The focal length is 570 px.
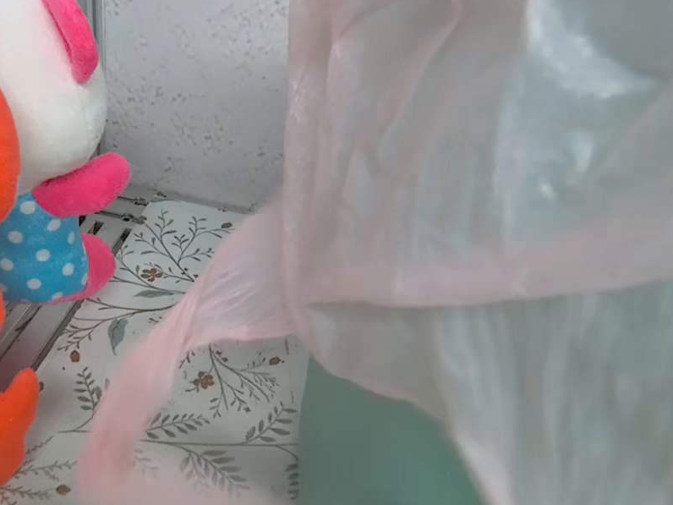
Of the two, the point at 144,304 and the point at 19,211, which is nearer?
the point at 19,211

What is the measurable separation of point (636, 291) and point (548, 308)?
1.3 cm

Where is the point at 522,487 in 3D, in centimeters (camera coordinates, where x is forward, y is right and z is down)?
(10.7, 2.9, 3.7)

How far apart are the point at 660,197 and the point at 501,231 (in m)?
0.018

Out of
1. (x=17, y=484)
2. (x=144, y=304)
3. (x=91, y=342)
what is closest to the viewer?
(x=17, y=484)

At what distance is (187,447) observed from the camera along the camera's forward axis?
306 millimetres

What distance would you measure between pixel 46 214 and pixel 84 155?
44 millimetres

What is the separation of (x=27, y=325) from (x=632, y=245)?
1.148 ft

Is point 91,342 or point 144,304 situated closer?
point 91,342

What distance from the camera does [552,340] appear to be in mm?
96

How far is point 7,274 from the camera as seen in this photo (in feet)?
0.956

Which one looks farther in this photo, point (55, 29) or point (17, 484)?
point (17, 484)

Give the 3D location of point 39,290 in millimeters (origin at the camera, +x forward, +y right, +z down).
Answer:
(303, -174, 21)

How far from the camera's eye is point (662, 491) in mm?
102

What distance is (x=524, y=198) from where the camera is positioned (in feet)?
0.298

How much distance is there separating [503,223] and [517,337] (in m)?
0.017

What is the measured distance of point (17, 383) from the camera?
0.241 m

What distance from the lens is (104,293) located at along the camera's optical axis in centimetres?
38.1

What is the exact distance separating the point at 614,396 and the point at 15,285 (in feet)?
0.983

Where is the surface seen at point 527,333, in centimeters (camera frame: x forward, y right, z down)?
(9.6, 2.7, 1.2)

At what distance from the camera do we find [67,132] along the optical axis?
25.0 centimetres

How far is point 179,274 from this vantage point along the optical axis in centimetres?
41.5

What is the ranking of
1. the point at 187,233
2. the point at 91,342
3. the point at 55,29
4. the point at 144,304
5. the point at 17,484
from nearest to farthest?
1. the point at 55,29
2. the point at 17,484
3. the point at 91,342
4. the point at 144,304
5. the point at 187,233
